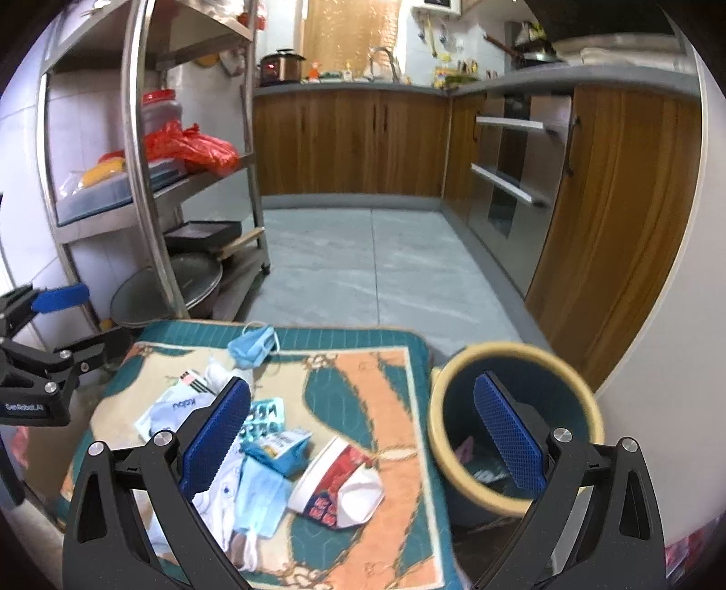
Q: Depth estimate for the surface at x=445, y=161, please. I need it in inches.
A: The surface at x=445, y=161 sits about 58.0 in away.
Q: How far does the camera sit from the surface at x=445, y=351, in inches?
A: 28.9 in or so.
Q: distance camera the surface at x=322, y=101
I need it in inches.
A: The depth is 49.7 in.
